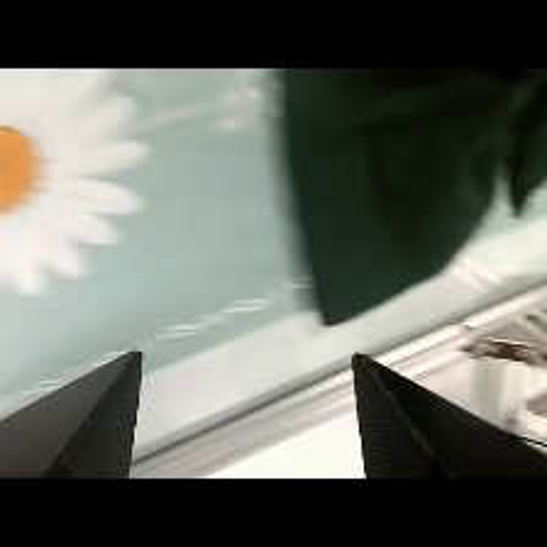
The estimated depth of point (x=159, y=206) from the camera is 10.6 in.
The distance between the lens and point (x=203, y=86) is 9.9 in.
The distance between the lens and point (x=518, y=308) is 15.1 in.
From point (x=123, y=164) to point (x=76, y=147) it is 0.8 in.
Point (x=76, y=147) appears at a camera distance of 9.6 in.
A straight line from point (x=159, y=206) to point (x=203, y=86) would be 2.2 in long.
